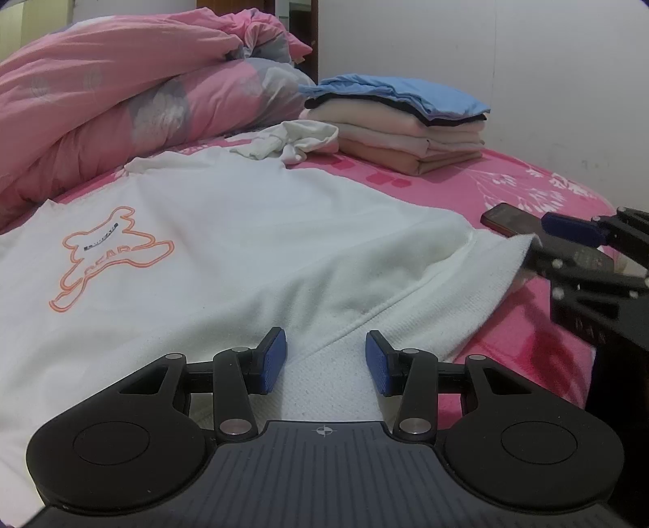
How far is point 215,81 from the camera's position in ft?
1.810

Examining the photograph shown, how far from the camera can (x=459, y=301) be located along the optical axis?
6.22 inches

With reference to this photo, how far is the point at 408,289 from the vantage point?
176mm

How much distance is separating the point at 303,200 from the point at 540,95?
1199mm

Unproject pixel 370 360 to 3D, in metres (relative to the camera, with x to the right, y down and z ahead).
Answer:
(0.019, 0.041, 0.127)

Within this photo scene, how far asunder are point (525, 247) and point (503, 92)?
123.8cm

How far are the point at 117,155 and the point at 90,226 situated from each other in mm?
269

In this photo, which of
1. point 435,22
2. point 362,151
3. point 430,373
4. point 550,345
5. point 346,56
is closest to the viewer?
point 430,373

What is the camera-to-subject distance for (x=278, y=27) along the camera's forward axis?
758mm

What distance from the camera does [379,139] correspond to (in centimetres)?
42.6

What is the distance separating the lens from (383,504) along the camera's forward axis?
0.040 meters

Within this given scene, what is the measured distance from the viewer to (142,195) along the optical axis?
339 mm

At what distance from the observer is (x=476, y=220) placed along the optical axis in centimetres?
28.8

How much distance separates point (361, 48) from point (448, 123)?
1473mm

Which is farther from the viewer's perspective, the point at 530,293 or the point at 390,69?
the point at 390,69

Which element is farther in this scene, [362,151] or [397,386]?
[362,151]

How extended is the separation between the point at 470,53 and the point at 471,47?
3.0cm

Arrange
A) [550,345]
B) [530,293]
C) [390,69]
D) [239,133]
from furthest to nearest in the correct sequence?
[390,69]
[239,133]
[530,293]
[550,345]

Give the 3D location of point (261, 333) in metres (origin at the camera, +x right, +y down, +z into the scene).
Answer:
(-0.032, 0.033, 0.145)

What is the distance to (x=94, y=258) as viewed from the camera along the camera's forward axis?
0.221 meters

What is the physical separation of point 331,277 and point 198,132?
1.861 feet

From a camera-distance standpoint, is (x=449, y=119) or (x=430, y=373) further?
(x=449, y=119)

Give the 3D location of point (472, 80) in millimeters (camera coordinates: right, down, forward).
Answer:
(643, -821, 1035)
